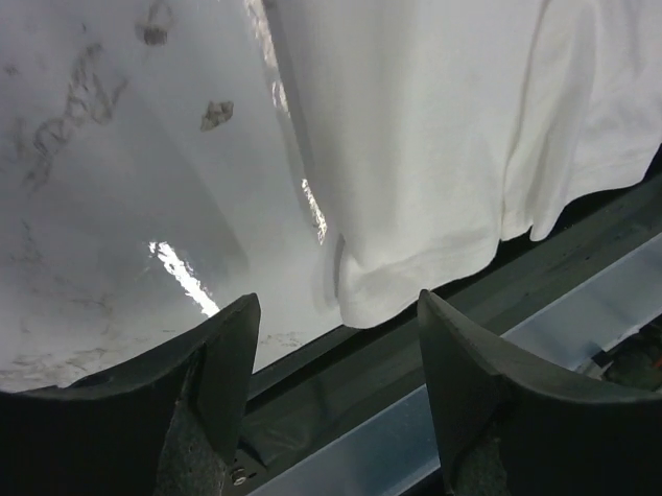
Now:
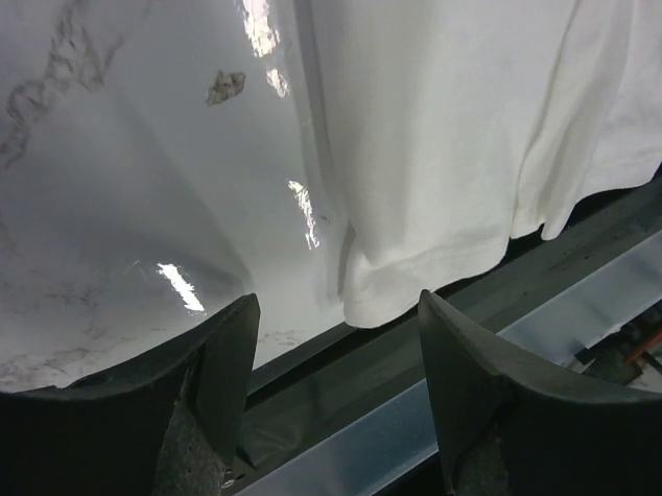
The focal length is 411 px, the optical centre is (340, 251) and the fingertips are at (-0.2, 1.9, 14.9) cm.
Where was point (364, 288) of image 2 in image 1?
[357, 291]
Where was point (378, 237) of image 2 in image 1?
[367, 243]
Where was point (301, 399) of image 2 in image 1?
[306, 399]
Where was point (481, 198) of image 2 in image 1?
[465, 203]
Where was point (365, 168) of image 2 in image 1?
[349, 179]
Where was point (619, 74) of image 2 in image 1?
[590, 83]
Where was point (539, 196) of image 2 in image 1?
[525, 199]
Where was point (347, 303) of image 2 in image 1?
[342, 305]
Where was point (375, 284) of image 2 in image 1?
[368, 287]
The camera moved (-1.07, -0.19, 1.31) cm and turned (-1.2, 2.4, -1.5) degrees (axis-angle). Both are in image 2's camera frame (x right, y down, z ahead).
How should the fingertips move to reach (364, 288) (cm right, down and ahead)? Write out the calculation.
Match in image 1: (357, 291)
Lens distortion: small
Corrected for the turn = (357, 291) rotated by (1.2, -2.4, 1.5) degrees = (339, 283)
Parallax in x = 339 - 364 = -25 px
Pixels from centre = 339 - 340 = -1 px
Depth = (focal length × move right - pixels from centre × move ahead) / parallax = (411 × (-1.07) - (-1) × 1.31) / (-25) = (-439.77 - (-1.31)) / (-25) = -438.46 / (-25) = 17.5 cm
Right of the camera = (x - centre x) × depth / focal length = (364 - 340) × 17.5 / 411 = 1.0 cm
Down from the camera = (y - centre y) × depth / focal length = (288 - 251) × 17.5 / 411 = 1.6 cm
Offset = (right, down, depth) - fingertips = (1.0, 1.6, 17.5) - (-0.2, 1.9, 14.9) = (1.2, -0.3, 2.6) cm
Would the fingertips close on that exact spot? no
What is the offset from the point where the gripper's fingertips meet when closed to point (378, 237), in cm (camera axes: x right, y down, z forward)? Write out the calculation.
Match in image 1: (367, 243)
Lens distortion: small
Corrected for the turn = (367, 243) rotated by (1.2, -2.4, 1.5) degrees = (350, 235)
Parallax in x = 350 - 378 = -28 px
Pixels from centre = 350 - 340 = 10 px
Depth = (focal length × move right - pixels from centre × move ahead) / parallax = (411 × (-1.07) - 10 × 1.31) / (-28) = (-439.77 - 13.1) / (-28) = -452.87 / (-28) = 16.2 cm
Right of the camera = (x - centre x) × depth / focal length = (378 - 340) × 16.2 / 411 = 1.5 cm
Down from the camera = (y - centre y) × depth / focal length = (237 - 251) × 16.2 / 411 = -0.6 cm
Offset = (right, down, depth) - fingertips = (1.5, -0.6, 16.2) - (-0.2, 1.9, 14.9) = (1.7, -2.5, 1.3) cm
Would the fingertips close on that exact spot? no
